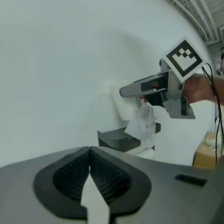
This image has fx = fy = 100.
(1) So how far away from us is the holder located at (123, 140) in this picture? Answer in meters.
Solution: ~0.224 meters
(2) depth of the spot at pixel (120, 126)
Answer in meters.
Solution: ~0.324 meters
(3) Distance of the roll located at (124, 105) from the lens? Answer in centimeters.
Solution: ~24.9 centimeters
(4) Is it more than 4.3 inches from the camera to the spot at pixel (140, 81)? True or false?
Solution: true
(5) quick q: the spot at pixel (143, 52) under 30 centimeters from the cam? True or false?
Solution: false
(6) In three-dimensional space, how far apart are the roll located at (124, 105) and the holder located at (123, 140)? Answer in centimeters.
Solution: ~8.6 centimeters
